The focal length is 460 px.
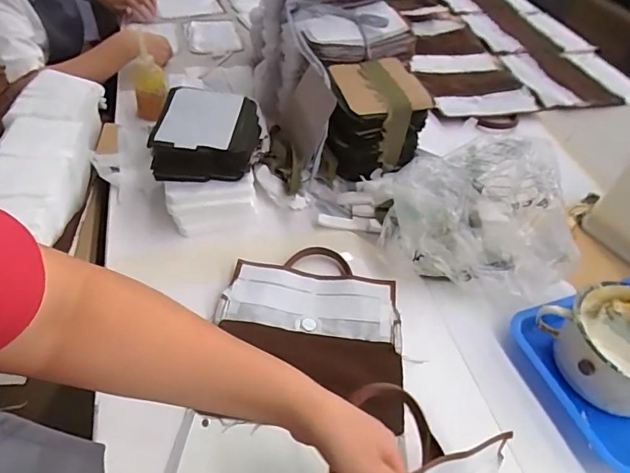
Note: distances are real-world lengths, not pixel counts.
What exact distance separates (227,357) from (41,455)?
15.4 cm

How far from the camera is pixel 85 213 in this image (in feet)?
2.54

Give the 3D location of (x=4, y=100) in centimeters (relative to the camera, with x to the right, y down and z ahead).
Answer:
(-56.5, -24.7, 83.7)

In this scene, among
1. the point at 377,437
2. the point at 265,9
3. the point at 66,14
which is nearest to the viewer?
the point at 377,437

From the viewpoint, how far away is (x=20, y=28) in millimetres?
946

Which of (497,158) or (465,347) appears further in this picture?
(497,158)

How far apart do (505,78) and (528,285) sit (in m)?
0.58

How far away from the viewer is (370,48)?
789mm

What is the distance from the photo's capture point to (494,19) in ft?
4.37

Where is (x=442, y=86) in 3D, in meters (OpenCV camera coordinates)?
(0.297, -0.351, 1.074)

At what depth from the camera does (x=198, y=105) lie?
0.72m

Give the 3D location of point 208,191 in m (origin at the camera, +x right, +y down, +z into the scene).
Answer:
(-0.162, -0.069, 0.704)

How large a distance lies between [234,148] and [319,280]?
23.0 cm

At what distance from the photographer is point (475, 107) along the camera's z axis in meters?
1.03

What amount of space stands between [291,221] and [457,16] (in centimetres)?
91.7

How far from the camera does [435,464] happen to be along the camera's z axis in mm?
403

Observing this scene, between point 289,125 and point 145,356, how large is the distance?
55.7 cm

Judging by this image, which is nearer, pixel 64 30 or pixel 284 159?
pixel 284 159

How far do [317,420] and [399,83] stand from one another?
0.57 meters

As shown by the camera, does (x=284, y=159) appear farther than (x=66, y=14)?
No

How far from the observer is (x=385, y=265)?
0.69 metres

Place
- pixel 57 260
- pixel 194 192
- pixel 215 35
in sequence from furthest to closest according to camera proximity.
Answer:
pixel 215 35 → pixel 194 192 → pixel 57 260

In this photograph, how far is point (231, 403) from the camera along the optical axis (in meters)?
0.35
